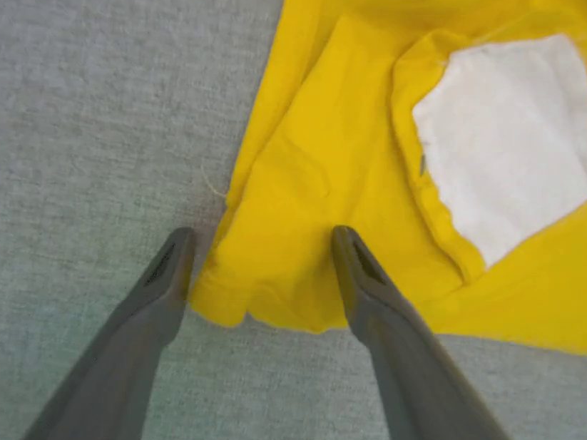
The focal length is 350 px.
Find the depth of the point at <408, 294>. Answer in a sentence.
The point at <408, 294> lies at roughly 112 mm from the camera.
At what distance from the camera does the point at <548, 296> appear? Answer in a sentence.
Along the camera's viewing axis, the point at <548, 296> is 128 mm out.
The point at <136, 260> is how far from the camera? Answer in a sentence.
The estimated depth of the point at <136, 260> from the camera is 97 mm.
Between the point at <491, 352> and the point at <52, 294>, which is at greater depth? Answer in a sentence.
Ranking the point at <491, 352> and the point at <52, 294> by depth, the farther comes out as the point at <491, 352>.
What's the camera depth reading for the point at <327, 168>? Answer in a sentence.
Measured from the camera, the point at <327, 168> is 107 mm away.
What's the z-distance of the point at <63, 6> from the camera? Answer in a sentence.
The camera's distance to the point at <63, 6> comes out to 91 mm.
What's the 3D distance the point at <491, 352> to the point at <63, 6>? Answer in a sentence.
The vector from the point at <491, 352> to the point at <63, 6> has a length of 174 mm.
